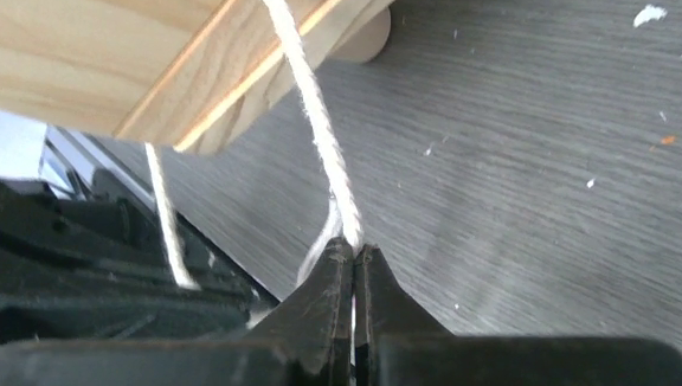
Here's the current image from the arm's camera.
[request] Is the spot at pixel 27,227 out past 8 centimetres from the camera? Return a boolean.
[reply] True
